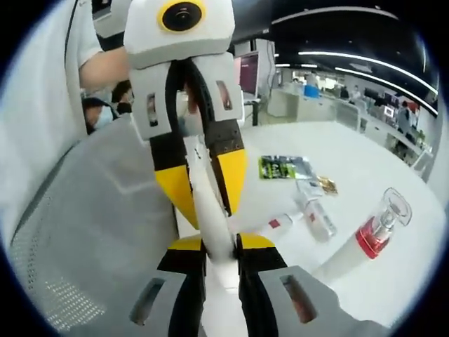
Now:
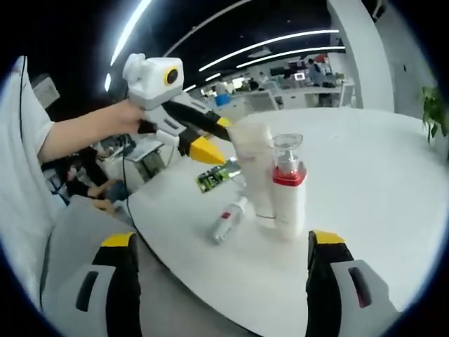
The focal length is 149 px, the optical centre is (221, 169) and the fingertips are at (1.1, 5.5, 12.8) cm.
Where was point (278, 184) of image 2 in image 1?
[357, 243]
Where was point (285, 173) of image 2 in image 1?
[373, 237]
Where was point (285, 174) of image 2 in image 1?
[371, 238]
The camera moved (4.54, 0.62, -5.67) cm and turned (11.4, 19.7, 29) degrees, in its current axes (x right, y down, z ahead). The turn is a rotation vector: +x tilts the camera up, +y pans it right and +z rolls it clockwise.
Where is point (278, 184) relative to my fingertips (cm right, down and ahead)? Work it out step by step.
Match in image 1: (357, 243)
Lens distortion: too large to triangulate
Estimated depth ~ 16.8 cm
Right of the camera ~ 6.7 cm
Down from the camera ~ 1.8 cm
Offset = (right, down, depth) - fingertips = (6.7, 1.8, 16.8) - (1.1, 5.5, 12.8) = (5.6, -3.7, 4.0) cm
Between the fingers? no
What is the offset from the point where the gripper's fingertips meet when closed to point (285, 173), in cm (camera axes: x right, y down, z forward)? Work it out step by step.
Match in image 1: (373, 237)
Lens distortion: too large to triangulate
Estimated depth ~ 15.9 cm
Right of the camera ~ 7.3 cm
Down from the camera ~ 0.5 cm
Offset = (right, down, depth) - fingertips = (7.3, 0.5, 15.9) - (1.1, 5.5, 12.8) = (6.2, -5.0, 3.1) cm
Between the fingers? no
